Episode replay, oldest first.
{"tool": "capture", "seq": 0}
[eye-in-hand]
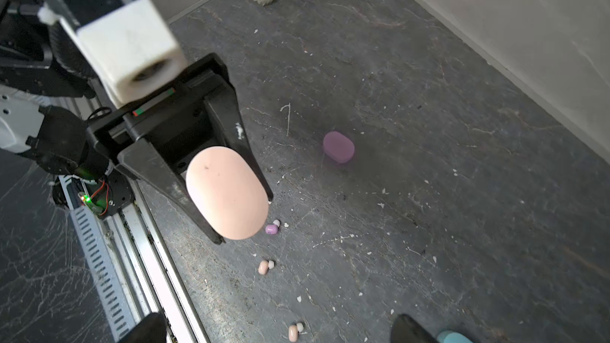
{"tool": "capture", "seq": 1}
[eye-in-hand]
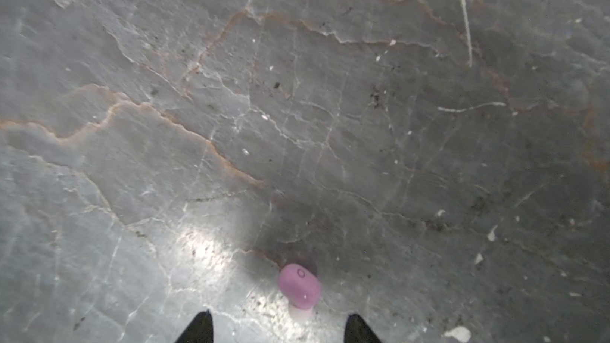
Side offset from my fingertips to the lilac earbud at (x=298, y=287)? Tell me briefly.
Probably 0.7 cm to the right.
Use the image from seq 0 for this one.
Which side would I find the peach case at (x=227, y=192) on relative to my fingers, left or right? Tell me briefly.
Left!
